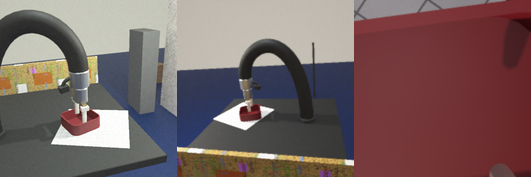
depth of the tray at x=427, y=137
Answer:
16.3 centimetres.
Quick check: how far is pixel x=504, y=71 from the tray at x=427, y=137?
Answer:
4.6 centimetres.
does pixel x=504, y=71 sit further than 9 centimetres away from the lens
(yes/no)
Answer:
Yes.
Work out how far pixel x=500, y=37 is from pixel x=386, y=140.
Answer:
7.0 centimetres.
Taking depth into account, what's the distance between pixel x=449, y=164 and pixel x=390, y=110?
Answer:
3.8 centimetres.
What's the distance from my viewpoint to pixel x=462, y=60?
Answer:
15.9 centimetres.
